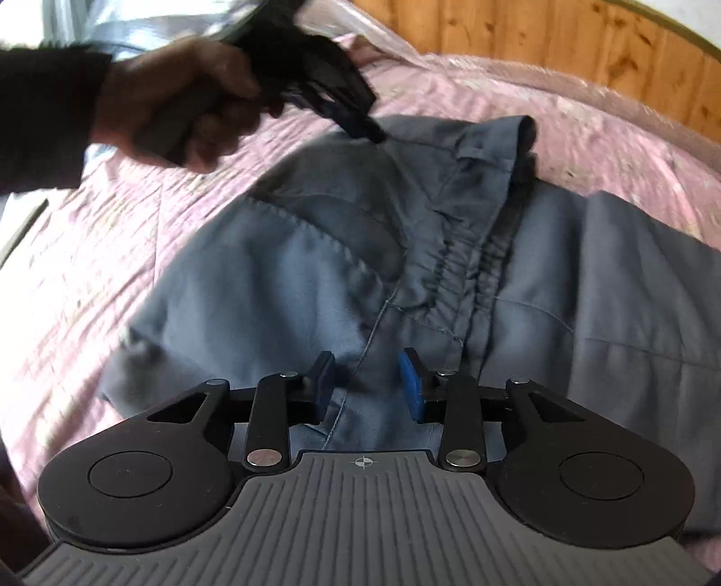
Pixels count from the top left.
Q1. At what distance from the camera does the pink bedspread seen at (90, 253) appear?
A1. The depth is 29.6cm.

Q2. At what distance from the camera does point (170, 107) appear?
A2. The depth is 15.2cm.

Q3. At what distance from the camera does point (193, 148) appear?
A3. The depth is 16.9cm.

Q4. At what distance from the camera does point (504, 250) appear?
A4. The depth is 21.3cm.

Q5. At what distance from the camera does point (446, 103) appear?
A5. The depth is 43.3cm.

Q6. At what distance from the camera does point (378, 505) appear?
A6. The depth is 4.6cm.

